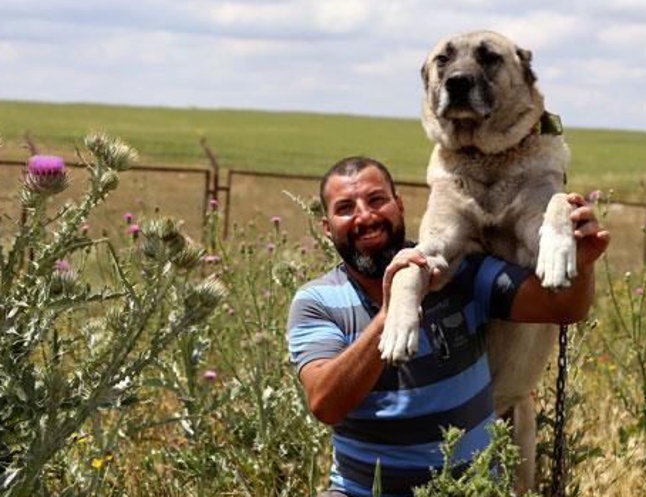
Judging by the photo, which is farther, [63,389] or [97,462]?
[97,462]

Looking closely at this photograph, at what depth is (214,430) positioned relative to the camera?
5136mm

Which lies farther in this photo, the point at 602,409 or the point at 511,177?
the point at 602,409

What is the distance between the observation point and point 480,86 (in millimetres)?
4187

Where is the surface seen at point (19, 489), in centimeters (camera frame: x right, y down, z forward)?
(-70, 55, 277)

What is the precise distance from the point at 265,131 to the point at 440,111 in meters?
62.1

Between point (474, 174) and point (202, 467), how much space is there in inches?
65.3

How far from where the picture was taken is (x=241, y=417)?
4687 millimetres

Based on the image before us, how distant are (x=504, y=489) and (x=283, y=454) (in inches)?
85.0

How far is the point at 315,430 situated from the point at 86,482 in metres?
1.16

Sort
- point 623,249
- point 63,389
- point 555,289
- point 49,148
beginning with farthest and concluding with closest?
1. point 49,148
2. point 623,249
3. point 555,289
4. point 63,389

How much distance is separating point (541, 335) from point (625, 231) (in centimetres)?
2041

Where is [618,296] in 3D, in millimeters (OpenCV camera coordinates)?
(2260, 372, 8932)

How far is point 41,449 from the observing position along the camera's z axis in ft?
9.10

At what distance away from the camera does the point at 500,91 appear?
4.22 metres

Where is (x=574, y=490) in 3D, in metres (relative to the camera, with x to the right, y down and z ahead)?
(0.89, 0.86, 4.16)

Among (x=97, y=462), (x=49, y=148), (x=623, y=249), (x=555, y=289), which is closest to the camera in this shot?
(x=555, y=289)

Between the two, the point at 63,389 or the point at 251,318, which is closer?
the point at 63,389

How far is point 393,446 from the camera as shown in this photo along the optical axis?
3664 mm

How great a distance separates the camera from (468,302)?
3.90 m

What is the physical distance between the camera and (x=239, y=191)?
28.3 meters

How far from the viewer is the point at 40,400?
9.86 feet

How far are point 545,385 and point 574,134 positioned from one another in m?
75.1
